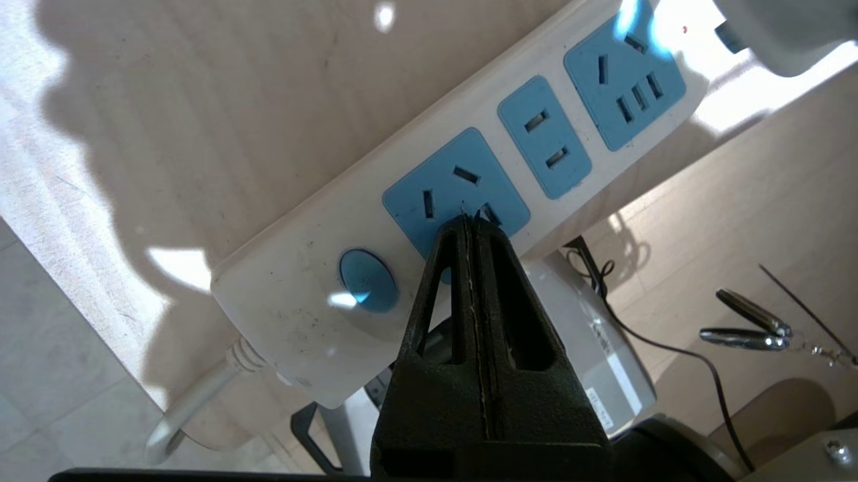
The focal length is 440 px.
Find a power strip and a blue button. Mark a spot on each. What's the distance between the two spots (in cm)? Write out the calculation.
Power strip: at (517, 148), depth ~ 14.8 cm
Blue button: at (367, 280), depth ~ 14.6 cm
Difference across the image ~ 6.7 cm
Depth difference = 14.8 - 14.6 = 0.2 cm
Distance = sqrt(difference across the image**2 + depth difference**2) = sqrt(6.7**2 + 0.2**2) = 6.7 cm
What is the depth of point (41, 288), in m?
0.786
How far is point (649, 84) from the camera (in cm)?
15.5
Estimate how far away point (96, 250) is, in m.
0.148
